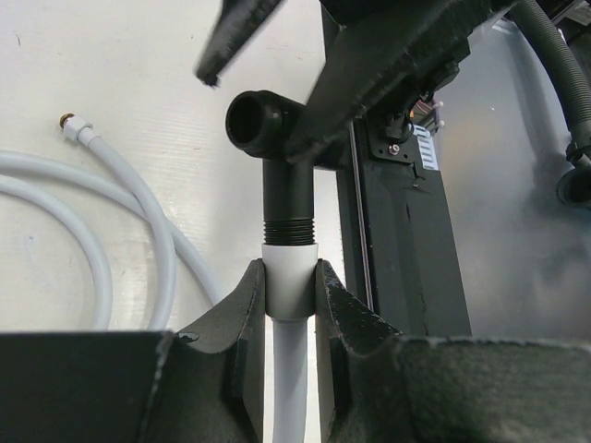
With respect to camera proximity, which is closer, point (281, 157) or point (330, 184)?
point (281, 157)

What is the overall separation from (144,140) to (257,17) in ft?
1.006

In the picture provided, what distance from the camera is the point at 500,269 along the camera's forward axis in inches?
19.66

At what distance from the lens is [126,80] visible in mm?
390

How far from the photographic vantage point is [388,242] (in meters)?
0.444

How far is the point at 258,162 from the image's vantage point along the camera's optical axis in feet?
1.367

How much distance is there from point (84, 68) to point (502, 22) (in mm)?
789

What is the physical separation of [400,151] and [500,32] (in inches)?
17.98

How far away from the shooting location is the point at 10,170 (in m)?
0.312

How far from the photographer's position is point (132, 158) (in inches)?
14.31

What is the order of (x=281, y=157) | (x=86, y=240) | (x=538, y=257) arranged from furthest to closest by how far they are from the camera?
(x=538, y=257), (x=86, y=240), (x=281, y=157)

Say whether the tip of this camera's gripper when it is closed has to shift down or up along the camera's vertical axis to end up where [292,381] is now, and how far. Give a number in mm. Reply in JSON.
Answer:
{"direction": "down", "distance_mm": 47}

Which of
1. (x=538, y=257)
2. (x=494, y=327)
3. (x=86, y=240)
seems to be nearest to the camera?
(x=86, y=240)

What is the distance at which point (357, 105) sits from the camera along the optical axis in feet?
0.383

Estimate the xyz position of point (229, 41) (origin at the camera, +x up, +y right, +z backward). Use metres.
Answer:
(0.055, -0.020, -0.107)

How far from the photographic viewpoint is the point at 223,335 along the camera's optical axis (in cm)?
7.5

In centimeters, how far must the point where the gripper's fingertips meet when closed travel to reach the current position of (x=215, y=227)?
23.7

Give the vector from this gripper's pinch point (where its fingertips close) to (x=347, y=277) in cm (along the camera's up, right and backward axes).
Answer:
(-4.0, 5.8, -26.3)

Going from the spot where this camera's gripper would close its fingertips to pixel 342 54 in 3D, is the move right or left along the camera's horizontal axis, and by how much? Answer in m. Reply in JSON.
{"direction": "right", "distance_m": 0.019}

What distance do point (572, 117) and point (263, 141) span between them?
0.730 metres

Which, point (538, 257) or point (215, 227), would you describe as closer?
point (215, 227)

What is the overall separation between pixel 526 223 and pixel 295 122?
55.1cm

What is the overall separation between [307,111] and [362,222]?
0.325 meters

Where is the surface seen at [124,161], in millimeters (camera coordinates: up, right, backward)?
(63, -167, -346)

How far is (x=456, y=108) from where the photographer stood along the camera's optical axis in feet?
1.934

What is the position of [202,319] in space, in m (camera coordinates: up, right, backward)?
(-0.022, -0.023, -0.087)

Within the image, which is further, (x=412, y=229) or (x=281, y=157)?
(x=412, y=229)
